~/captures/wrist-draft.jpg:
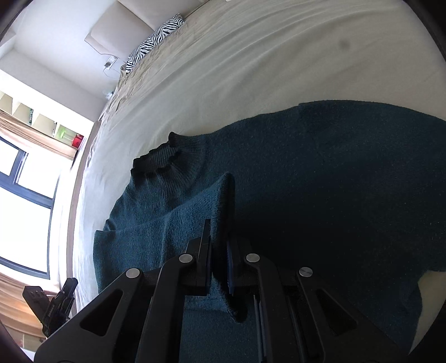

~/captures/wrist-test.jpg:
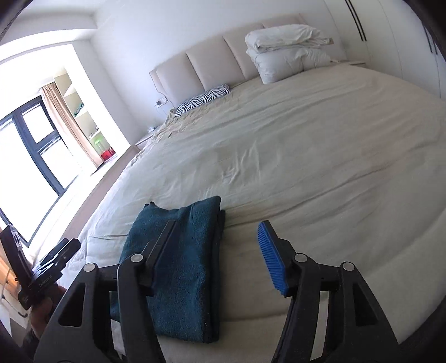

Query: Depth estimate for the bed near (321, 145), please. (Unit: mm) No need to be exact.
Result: Around 356 millimetres.
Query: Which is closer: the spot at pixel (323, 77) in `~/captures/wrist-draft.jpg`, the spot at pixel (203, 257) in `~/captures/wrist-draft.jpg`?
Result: The spot at pixel (203, 257) in `~/captures/wrist-draft.jpg`.
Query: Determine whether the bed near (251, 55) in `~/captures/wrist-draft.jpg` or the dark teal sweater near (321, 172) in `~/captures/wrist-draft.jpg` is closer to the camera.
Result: The dark teal sweater.
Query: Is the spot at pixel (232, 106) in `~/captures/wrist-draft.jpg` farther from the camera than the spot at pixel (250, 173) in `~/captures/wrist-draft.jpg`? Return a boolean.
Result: True
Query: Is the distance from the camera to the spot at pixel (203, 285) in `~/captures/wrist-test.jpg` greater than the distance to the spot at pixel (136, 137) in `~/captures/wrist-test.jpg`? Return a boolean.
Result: False
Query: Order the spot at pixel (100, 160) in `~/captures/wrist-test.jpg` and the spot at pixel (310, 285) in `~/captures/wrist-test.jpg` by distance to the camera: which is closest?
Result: The spot at pixel (310, 285) in `~/captures/wrist-test.jpg`.
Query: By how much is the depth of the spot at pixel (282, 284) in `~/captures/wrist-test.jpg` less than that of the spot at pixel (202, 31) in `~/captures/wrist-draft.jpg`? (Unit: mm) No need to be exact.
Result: 334 millimetres.
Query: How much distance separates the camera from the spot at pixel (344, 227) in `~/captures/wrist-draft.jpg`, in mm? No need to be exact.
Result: Around 91 millimetres.
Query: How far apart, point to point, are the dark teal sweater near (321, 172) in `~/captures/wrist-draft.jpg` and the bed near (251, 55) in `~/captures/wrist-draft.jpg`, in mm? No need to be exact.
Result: Around 188 millimetres.
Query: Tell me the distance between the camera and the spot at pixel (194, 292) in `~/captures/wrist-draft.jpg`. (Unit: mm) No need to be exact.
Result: Around 64 millimetres.
